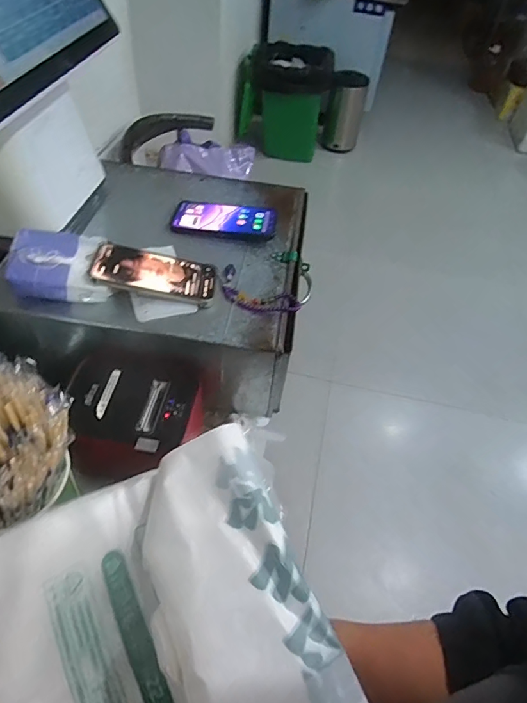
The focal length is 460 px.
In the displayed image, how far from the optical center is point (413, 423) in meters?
1.604

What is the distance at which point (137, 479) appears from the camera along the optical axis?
1.296 ft

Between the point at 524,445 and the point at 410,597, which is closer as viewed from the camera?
the point at 410,597

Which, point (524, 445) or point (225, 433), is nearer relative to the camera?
point (225, 433)

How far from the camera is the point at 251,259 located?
0.668m

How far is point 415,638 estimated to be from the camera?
362mm

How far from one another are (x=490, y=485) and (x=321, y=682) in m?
1.382

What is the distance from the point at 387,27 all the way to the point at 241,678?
2.862 metres

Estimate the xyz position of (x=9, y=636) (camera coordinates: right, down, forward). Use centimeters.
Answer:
(-17.3, 19.4, 31.4)

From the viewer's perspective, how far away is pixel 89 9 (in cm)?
61.5

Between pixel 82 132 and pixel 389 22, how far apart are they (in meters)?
2.334

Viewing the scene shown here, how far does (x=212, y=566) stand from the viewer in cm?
34.4

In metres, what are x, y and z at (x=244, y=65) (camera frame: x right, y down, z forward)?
(-0.095, -1.449, 2.297)

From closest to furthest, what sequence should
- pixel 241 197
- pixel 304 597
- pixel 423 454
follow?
pixel 304 597
pixel 241 197
pixel 423 454

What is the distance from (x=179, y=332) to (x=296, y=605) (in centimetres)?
33.4

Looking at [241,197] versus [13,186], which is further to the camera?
[241,197]

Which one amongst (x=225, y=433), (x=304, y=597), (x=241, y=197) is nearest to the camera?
(x=304, y=597)

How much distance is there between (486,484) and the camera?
1486 millimetres

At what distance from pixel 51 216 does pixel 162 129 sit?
0.937 m

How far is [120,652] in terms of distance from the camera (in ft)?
1.157

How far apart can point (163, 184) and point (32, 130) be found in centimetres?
23.0

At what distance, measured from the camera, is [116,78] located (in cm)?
130.1

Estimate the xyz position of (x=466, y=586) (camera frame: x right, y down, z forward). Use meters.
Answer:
(0.574, 0.665, 1.300)
